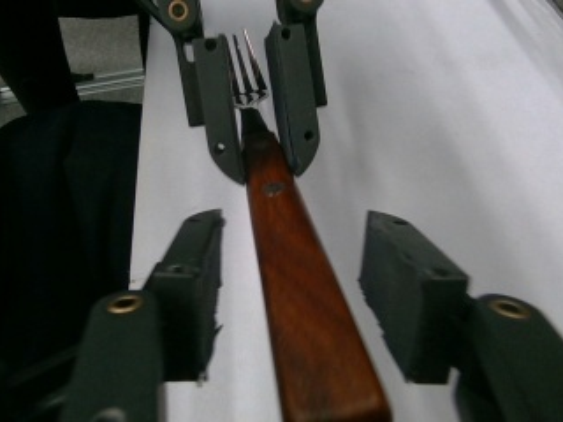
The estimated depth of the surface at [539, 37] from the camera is 23.6 centimetres.
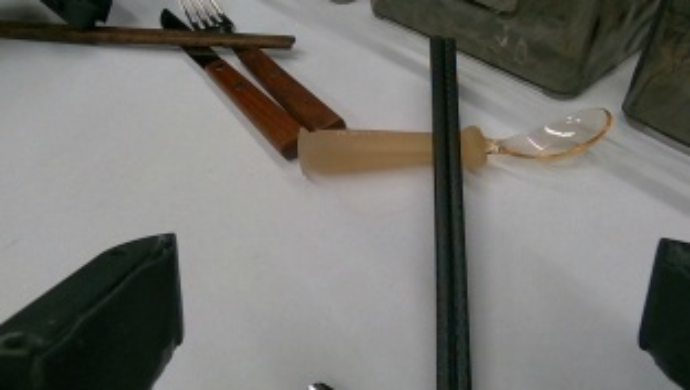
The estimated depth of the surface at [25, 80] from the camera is 31.7 centimetres.
